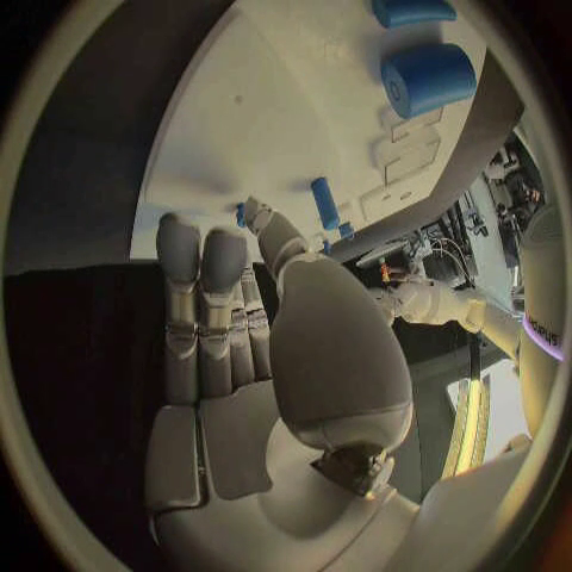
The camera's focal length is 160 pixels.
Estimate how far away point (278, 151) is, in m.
0.103
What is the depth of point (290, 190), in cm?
14.7
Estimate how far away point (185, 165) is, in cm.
8.3
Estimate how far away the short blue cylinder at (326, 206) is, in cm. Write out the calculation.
Physical span ≈ 4.1 cm
Opposite edges: (317, 178), (333, 228)
Apparent span = √((333 - 317)² + (228 - 178)²) = 52 px
Depth = focal length · physical span / apparent span = 160 · 4.1 / 52 = 12.6 cm
